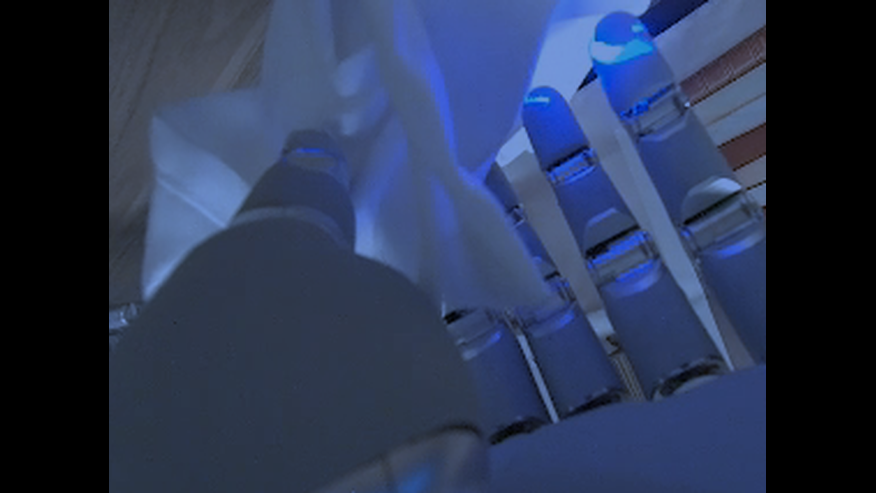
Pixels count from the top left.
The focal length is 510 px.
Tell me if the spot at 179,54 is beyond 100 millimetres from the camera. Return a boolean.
True
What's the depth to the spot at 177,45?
281 millimetres.
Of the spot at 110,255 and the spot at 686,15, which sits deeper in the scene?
The spot at 110,255.
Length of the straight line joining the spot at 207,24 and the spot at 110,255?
316 millimetres.
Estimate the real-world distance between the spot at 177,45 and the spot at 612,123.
330 millimetres.
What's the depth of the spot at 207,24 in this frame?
275 millimetres.
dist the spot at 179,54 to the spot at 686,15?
372 millimetres.
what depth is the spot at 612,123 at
444 millimetres.
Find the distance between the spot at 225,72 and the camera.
314 millimetres.
